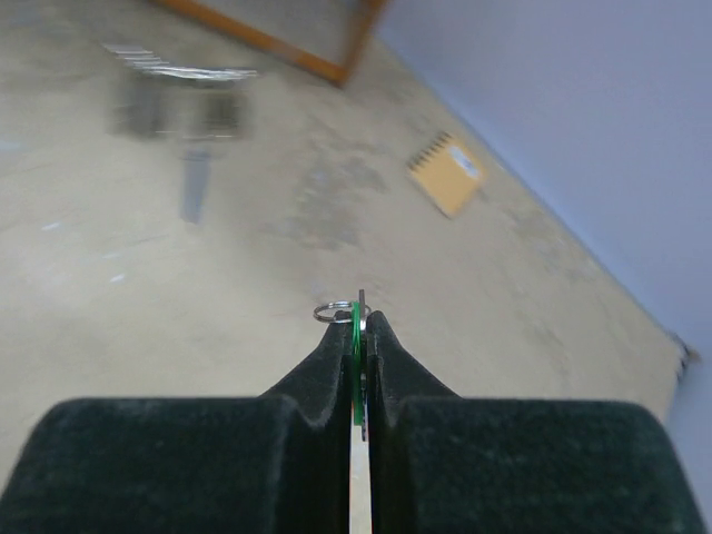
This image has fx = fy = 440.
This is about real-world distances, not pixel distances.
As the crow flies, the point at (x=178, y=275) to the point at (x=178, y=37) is 28 centimetres.
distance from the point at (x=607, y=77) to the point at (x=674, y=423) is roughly 50 centimetres
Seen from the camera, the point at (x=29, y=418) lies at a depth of 33 centimetres.
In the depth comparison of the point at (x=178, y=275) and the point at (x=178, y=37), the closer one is the point at (x=178, y=275).
